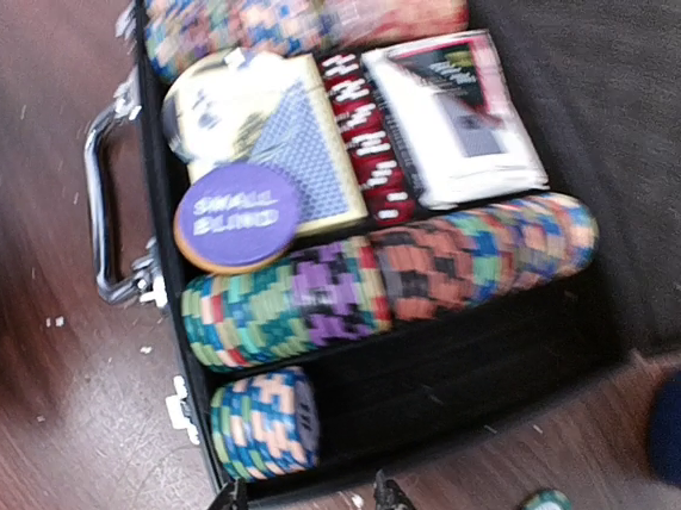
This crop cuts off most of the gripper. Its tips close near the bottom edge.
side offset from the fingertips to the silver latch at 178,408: Left: 5 centimetres.
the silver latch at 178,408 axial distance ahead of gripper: 5 centimetres.
